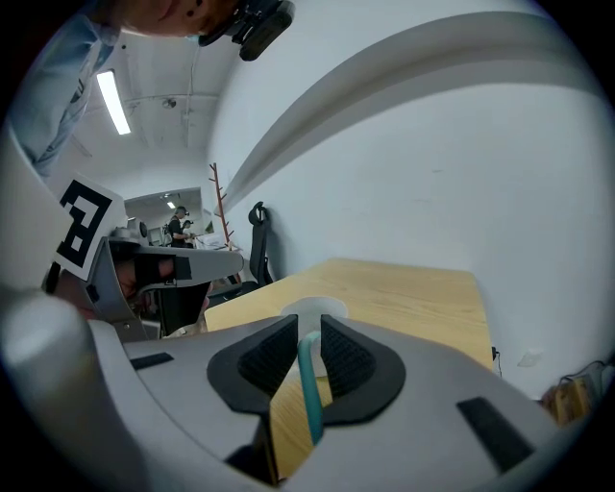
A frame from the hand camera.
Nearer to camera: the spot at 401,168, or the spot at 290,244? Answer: the spot at 401,168
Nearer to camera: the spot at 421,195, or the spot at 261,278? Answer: the spot at 421,195
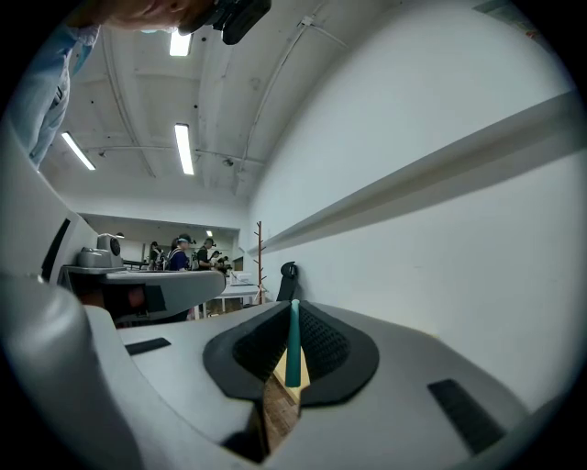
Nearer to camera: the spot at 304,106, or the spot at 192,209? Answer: the spot at 304,106
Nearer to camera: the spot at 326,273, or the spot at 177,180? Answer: the spot at 326,273
